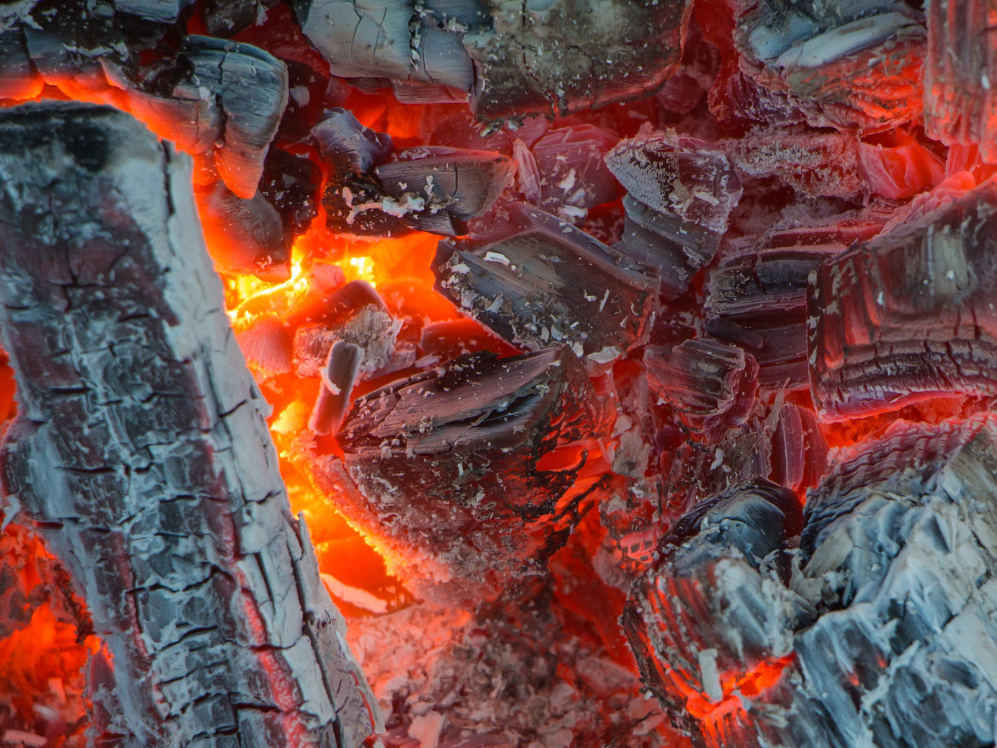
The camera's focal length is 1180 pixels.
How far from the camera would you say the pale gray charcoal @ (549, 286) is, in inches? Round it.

It's 11 inches away.

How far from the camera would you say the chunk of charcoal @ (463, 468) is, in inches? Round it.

It's 11 inches away.

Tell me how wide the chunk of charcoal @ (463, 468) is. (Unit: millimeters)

Best guess: 54 millimeters.

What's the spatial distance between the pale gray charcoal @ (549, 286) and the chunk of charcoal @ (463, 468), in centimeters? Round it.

They're about 5 centimeters apart.

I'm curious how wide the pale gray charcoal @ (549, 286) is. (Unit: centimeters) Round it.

The pale gray charcoal @ (549, 286): about 3 centimeters.

